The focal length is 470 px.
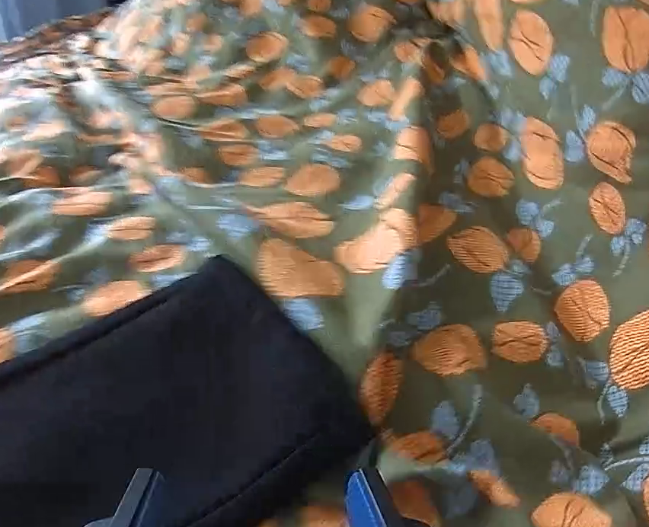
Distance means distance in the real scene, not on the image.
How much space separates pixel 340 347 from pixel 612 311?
0.15 metres

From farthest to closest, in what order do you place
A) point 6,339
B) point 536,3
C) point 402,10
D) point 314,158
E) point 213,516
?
point 402,10
point 314,158
point 536,3
point 6,339
point 213,516

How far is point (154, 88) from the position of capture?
0.47m

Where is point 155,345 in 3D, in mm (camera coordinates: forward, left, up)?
(210, 80, -38)

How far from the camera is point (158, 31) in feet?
1.93

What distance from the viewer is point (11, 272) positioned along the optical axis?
25.9 cm

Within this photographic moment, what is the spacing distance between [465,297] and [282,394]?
109mm

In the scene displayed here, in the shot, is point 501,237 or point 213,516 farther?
point 501,237

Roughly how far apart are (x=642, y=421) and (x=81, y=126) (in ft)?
1.77

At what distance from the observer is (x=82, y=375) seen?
19.7 cm

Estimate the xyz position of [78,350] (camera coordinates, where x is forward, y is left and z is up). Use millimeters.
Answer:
(208, 123, -40)

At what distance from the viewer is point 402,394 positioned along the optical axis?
0.18 m

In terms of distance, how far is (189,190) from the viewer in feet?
1.00

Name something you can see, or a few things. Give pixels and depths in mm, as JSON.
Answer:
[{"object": "black pant leg", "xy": [19, 446], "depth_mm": 166}, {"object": "bedspread", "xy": [590, 294], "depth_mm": 233}]

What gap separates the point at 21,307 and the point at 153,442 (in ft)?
0.44

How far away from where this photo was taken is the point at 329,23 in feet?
1.54

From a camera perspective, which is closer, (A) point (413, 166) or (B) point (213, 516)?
(B) point (213, 516)

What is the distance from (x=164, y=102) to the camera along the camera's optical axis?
0.44 meters
